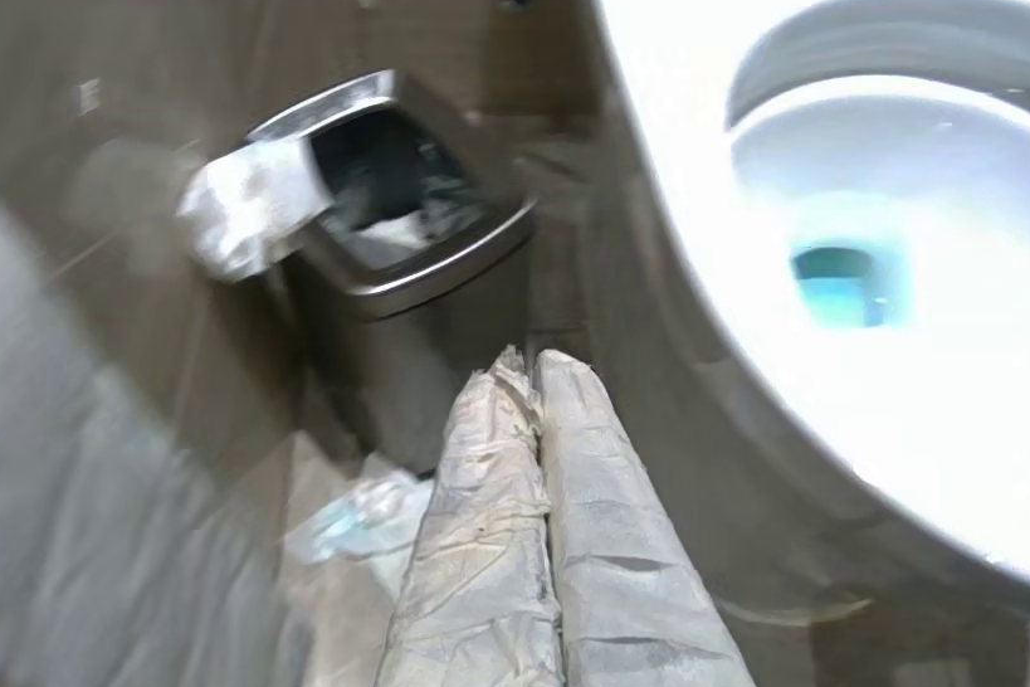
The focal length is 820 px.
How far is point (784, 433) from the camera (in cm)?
39.2
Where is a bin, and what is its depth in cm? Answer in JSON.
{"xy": [406, 263], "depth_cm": 60.9}
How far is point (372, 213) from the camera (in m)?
0.784
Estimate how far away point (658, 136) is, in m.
0.472
